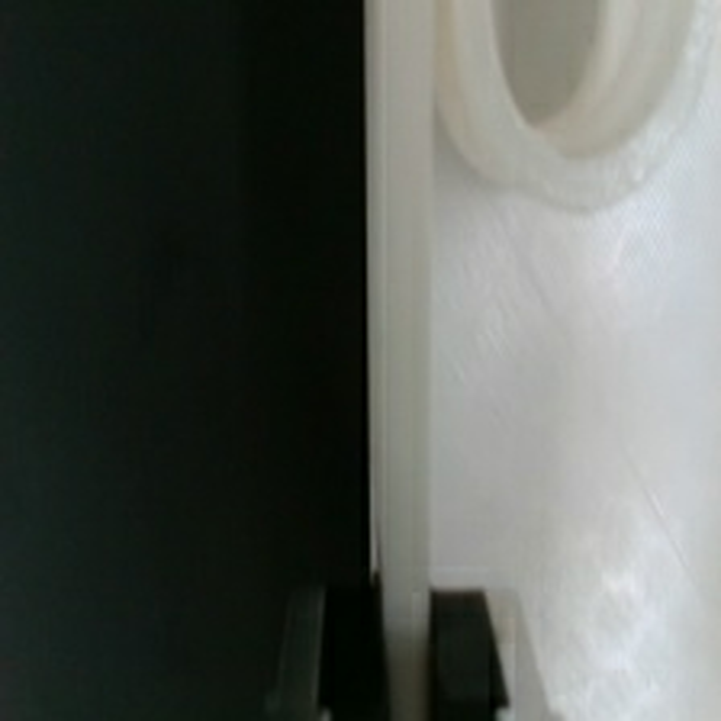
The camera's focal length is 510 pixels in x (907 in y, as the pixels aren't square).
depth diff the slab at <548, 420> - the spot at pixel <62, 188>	20 mm.
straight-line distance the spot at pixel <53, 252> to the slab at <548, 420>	98 mm.
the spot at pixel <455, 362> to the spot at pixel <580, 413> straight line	27 mm.
